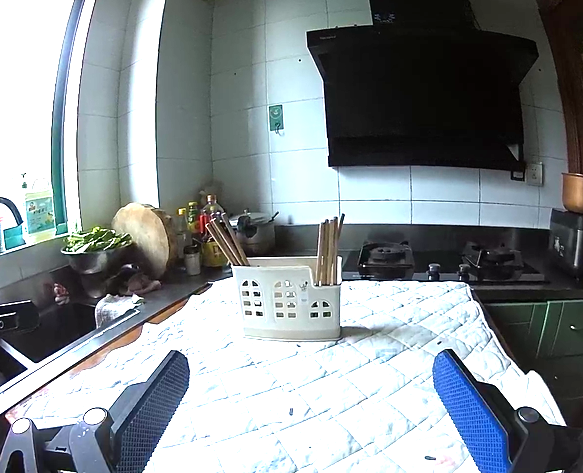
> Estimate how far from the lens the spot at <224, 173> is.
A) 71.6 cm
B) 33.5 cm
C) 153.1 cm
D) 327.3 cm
C
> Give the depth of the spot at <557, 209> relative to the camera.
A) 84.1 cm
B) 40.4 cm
A
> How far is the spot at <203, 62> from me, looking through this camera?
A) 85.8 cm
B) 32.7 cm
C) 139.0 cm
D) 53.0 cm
C
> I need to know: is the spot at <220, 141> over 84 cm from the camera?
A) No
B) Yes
B
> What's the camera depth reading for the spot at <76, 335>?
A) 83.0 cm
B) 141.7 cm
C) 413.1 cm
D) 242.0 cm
A
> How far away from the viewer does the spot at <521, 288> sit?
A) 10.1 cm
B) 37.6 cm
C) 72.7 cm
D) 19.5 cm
C
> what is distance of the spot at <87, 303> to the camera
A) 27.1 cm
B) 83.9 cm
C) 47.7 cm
B
